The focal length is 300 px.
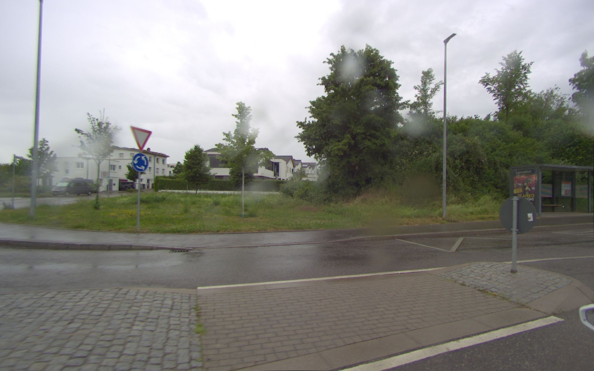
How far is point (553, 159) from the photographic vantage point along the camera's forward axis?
17986 millimetres

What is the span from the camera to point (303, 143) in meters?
20.7

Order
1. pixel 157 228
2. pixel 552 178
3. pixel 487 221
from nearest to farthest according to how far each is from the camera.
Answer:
pixel 157 228, pixel 487 221, pixel 552 178

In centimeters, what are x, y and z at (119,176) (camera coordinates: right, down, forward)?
(-4094, -252, 6926)

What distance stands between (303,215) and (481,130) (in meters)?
14.0

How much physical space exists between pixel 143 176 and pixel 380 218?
2760 inches

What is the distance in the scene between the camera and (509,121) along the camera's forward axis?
75.8 ft

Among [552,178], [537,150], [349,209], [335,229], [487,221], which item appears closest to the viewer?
[335,229]

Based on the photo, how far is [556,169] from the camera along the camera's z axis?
1768 cm

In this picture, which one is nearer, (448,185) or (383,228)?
(383,228)

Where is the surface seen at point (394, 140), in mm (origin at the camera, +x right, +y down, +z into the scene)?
(7199, -3441, 22962)

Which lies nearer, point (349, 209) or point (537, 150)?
point (349, 209)

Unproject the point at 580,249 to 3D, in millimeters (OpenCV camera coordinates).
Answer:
(7218, 1513, 7829)

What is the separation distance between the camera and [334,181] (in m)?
20.9

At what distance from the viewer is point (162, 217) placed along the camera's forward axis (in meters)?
13.0

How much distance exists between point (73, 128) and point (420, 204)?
62.9 ft

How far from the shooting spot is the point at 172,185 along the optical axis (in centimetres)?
5063

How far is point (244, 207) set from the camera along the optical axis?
18143 mm

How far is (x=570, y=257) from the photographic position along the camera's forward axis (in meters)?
6.73

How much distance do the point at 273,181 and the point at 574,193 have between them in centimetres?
3649

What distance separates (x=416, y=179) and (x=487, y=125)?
6.86 m

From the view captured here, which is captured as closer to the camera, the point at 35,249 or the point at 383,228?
the point at 35,249

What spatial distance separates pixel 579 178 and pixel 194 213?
23666 millimetres
